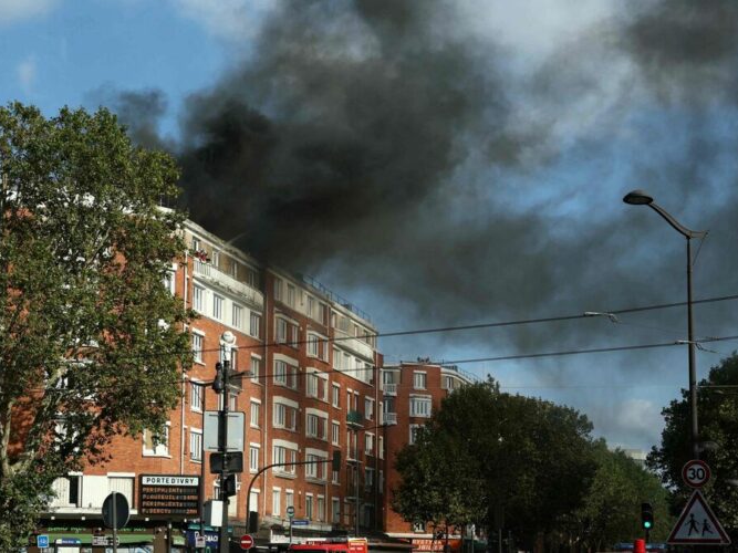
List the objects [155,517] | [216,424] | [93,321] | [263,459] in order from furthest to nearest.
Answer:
[263,459]
[155,517]
[93,321]
[216,424]

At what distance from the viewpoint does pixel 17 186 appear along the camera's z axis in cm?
4773

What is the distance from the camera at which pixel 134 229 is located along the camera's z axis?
47786mm

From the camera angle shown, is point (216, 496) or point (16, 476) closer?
point (16, 476)

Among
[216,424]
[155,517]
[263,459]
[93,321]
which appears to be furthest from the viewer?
[263,459]

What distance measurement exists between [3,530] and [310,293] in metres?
31.7

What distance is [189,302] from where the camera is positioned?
2621 inches

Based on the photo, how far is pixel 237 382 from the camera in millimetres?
53315

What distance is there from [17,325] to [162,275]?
6.58 metres

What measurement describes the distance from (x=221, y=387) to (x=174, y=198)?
2768cm

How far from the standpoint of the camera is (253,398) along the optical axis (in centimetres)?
7463

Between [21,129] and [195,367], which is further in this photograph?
[195,367]

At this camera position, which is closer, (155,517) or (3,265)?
(3,265)

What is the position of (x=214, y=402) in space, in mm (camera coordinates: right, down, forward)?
(-9086, 7366, 68192)

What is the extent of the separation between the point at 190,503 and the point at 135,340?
19.3m

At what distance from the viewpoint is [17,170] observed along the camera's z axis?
4635 centimetres

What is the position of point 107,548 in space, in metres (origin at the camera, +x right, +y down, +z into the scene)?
(-14.12, 14.69, 62.88)

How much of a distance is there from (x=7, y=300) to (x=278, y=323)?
96.3ft

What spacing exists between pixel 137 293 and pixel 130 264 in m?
1.58

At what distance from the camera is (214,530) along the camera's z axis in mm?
63910

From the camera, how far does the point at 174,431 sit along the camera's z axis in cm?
6463

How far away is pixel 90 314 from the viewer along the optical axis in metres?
44.9

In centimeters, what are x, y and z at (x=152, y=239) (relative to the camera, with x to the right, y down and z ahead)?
(-896, -153, 4804)
